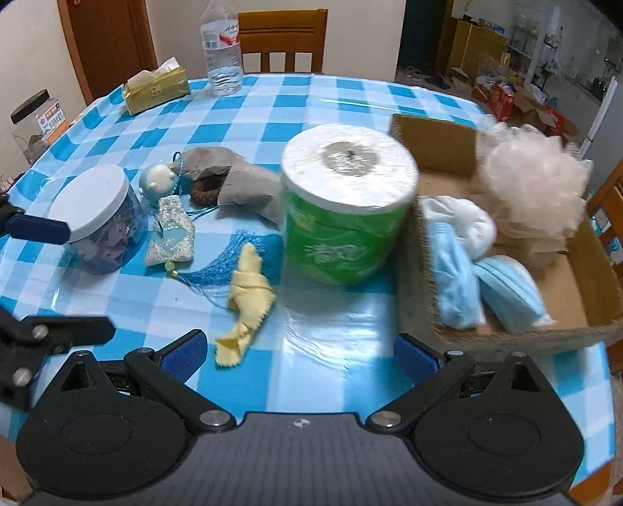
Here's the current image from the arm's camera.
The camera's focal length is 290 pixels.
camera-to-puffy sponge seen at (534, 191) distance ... 18.9 centimetres
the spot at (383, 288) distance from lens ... 24.3 centimetres
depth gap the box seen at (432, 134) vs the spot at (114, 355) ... 7.9 centimetres
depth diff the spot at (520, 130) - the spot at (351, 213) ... 5.1 centimetres
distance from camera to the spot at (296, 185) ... 17.4 centimetres
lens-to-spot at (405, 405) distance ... 6.6 centimetres
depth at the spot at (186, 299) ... 23.6 centimetres
